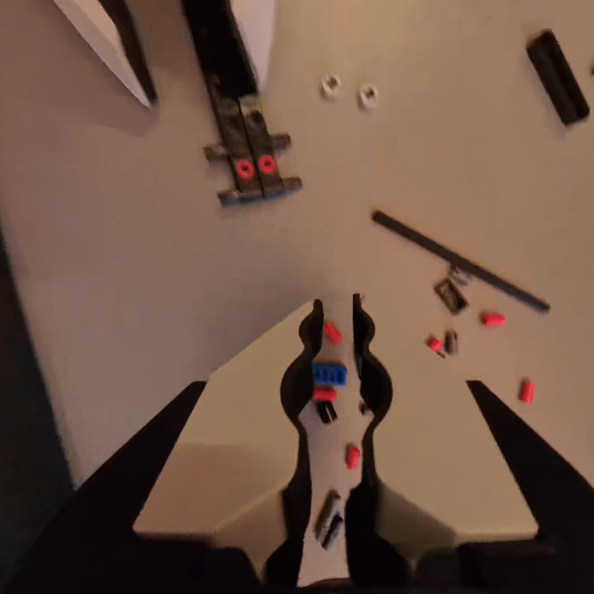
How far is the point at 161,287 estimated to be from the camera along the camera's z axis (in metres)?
0.170

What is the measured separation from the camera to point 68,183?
6.47 inches

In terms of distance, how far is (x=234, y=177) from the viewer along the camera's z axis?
6.47 inches

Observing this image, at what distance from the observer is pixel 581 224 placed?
18.0cm

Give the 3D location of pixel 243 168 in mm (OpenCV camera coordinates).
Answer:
(-19, -47, 162)

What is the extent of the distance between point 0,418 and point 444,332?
0.180m

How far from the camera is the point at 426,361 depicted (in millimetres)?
97

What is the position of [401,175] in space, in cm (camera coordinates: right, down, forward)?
(4.5, -5.0, 17.3)

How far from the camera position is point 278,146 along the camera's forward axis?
0.167 m

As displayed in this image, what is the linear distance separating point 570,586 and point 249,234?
14.9 cm

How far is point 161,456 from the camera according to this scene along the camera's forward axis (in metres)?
0.076

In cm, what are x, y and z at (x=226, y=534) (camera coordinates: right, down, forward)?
(-1.1, 3.7, 6.1)

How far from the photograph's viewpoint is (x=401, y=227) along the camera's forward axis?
17.0 centimetres

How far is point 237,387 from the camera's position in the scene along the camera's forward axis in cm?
9.2
